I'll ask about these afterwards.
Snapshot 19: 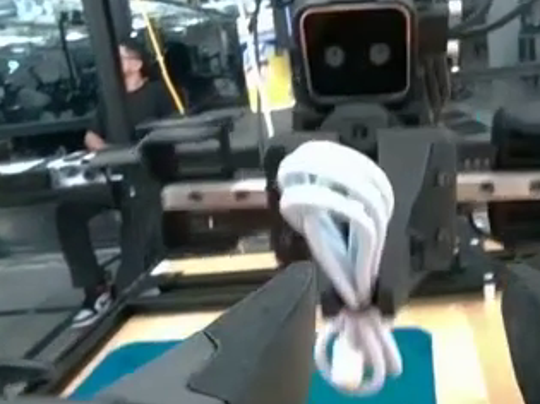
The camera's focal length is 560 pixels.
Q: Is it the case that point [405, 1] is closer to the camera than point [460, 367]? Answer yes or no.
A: yes
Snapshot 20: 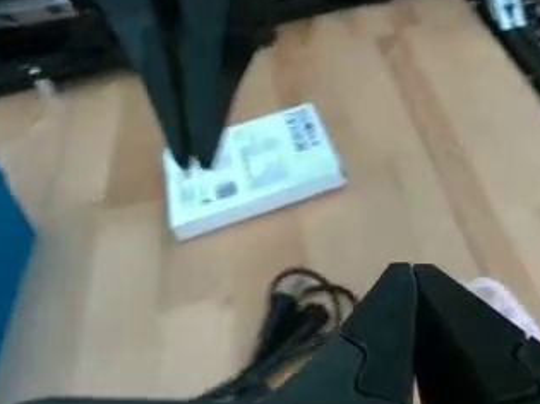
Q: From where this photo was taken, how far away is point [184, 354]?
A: 32 centimeters.
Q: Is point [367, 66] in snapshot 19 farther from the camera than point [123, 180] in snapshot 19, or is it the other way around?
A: Point [123, 180] in snapshot 19 is farther.
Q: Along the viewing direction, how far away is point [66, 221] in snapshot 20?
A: I'd say 43 centimeters.
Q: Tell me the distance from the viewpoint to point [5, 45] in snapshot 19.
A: Somewhere near 354 centimeters.
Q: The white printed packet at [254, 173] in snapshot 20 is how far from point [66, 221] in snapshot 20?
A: Around 15 centimeters, point to point.
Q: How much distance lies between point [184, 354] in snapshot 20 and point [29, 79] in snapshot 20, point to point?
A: 37 centimeters
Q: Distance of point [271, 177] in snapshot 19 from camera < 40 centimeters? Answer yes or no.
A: yes
